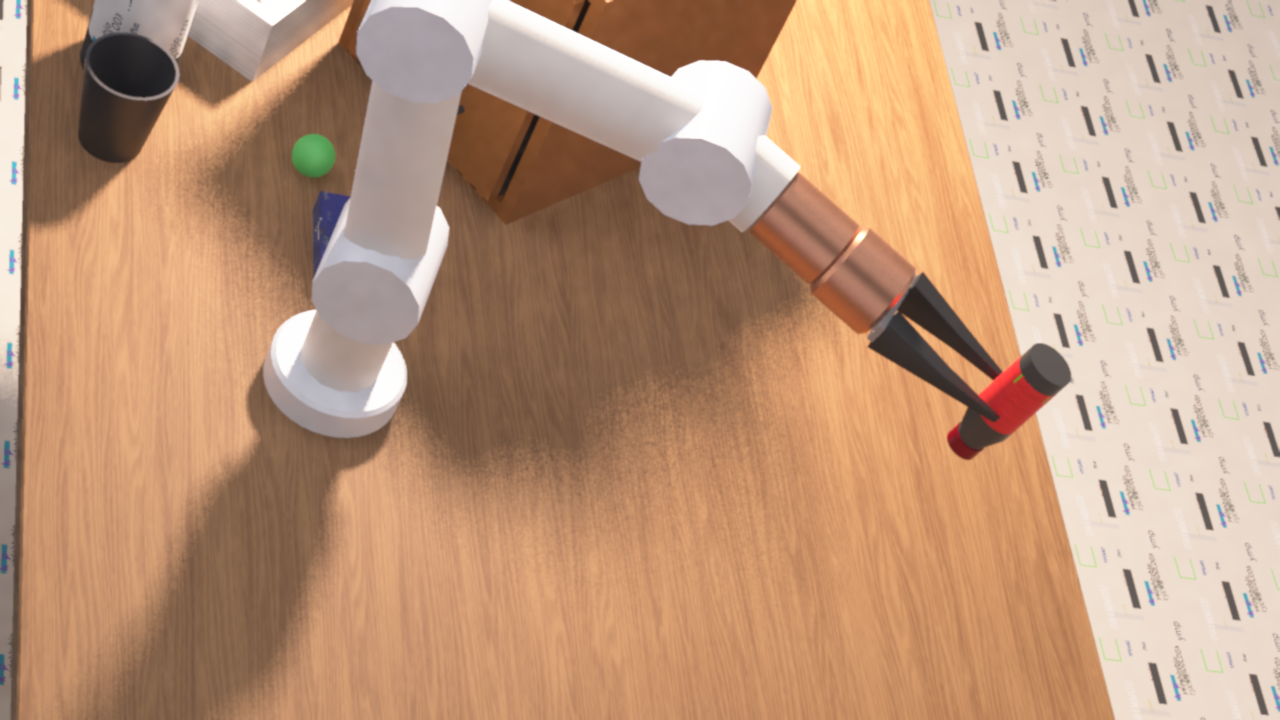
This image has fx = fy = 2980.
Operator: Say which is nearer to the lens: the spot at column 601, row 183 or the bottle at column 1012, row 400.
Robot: bottle at column 1012, row 400
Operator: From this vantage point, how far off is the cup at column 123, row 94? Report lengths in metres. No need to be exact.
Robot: 2.7
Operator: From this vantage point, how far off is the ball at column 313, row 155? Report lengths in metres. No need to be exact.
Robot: 2.7
